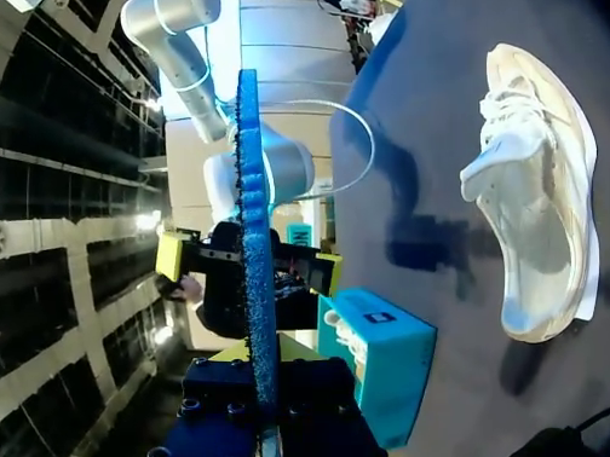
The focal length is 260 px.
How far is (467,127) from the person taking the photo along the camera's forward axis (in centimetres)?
30.2

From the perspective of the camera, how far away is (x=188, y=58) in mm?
379

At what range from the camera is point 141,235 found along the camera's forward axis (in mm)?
5456

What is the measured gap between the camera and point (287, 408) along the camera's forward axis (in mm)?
67

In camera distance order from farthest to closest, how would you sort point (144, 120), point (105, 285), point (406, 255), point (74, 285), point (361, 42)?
point (144, 120), point (105, 285), point (74, 285), point (361, 42), point (406, 255)

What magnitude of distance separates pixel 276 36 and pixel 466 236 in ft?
8.551

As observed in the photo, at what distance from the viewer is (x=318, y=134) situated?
7.014ft

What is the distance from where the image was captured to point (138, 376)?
4.502m

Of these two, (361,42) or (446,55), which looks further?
(361,42)

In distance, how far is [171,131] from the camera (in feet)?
6.289

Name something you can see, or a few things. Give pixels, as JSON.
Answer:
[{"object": "insole", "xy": [251, 243]}]

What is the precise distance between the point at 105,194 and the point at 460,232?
19.320ft

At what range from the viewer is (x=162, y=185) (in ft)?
20.044

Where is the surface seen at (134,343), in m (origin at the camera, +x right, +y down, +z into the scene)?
(-3.979, 2.787, 4.658)

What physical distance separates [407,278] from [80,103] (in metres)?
5.682

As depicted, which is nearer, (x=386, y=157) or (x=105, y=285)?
(x=386, y=157)

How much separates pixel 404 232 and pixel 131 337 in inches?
252.30

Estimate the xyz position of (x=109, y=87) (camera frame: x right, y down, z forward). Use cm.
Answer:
(-416.7, -322.9, 377.1)
